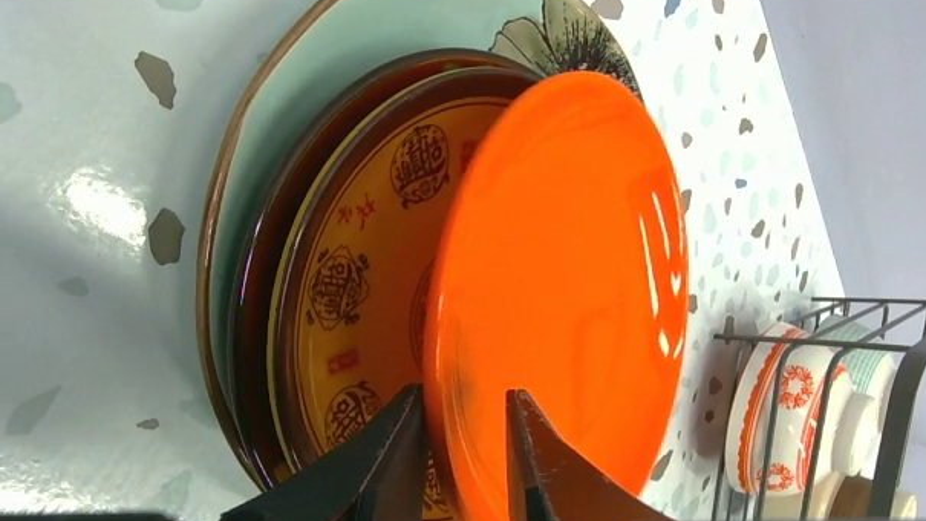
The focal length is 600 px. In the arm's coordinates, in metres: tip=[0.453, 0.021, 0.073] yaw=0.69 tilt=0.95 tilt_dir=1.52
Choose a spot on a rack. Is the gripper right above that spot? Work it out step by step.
Rack: pixel (912, 357)
Going straight down, the gripper lands at: (382, 366)
Error right in the image ≈ 0.238 m
Error up in the image ≈ -0.028 m
Image right, in the arm's axes = (cos(yaw), sin(yaw)) = (cos(0.69), sin(0.69)) = (0.771, 0.637)
Image up, in the arm's axes = (-sin(yaw), cos(yaw)) = (-0.637, 0.771)
Move = error right × image right + error up × image up = 0.238 × (0.771, 0.637) + (-0.028) × (-0.637, 0.771) = (0.201, 0.130) m
New position = tip + move = (0.453, 0.021) + (0.201, 0.130) = (0.654, 0.151) m
Length of the move = √(0.201² + 0.130²) = 0.239 m
Lined up (within 0.02 m)? 0.239 ≥ 0.02, so no
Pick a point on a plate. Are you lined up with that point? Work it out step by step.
Plate: pixel (352, 279)
Going straight down, the gripper lands at: (382, 366)
Error right in the image ≈ -0.010 m
Error up in the image ≈ 0.026 m
Image right, in the arm's axes = (cos(yaw), sin(yaw)) = (cos(0.69), sin(0.69)) = (0.771, 0.637)
Image up, in the arm's axes = (-sin(yaw), cos(yaw)) = (-0.637, 0.771)
Move = error right × image right + error up × image up = -0.010 × (0.771, 0.637) + 0.026 × (-0.637, 0.771) = (-0.024, 0.014) m
New position = tip + move = (0.453, 0.021) + (-0.024, 0.014) = (0.429, 0.035) m
Length of the move = √((-0.024)² + 0.014²) = 0.028 m
Lined up (within 0.02 m)? 0.028 ≥ 0.02, so no
